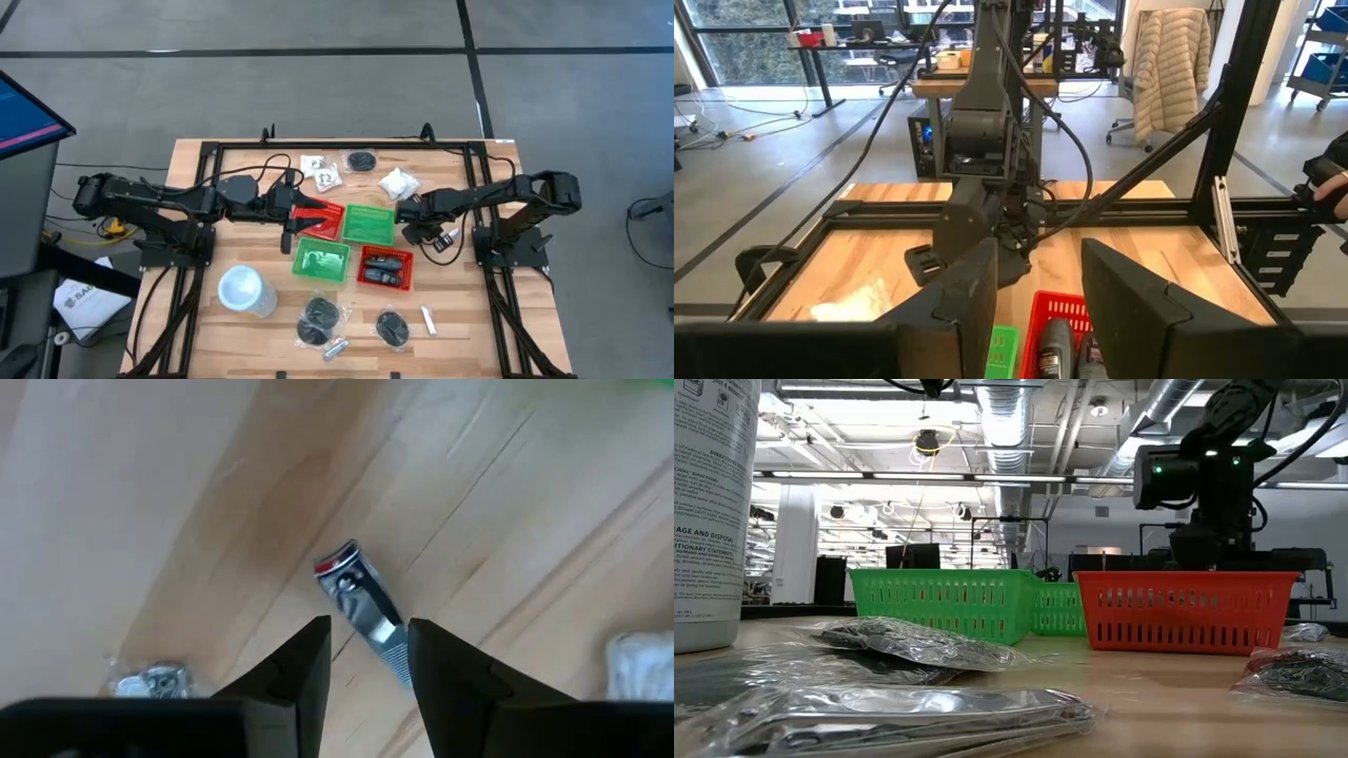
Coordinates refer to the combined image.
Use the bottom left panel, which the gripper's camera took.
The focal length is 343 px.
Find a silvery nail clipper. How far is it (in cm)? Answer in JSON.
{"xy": [362, 606], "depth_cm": 11.3}
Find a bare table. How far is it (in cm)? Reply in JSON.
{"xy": [158, 504], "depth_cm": 9.5}
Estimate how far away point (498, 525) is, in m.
0.110
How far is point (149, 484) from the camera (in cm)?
9.2
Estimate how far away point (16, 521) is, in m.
0.093
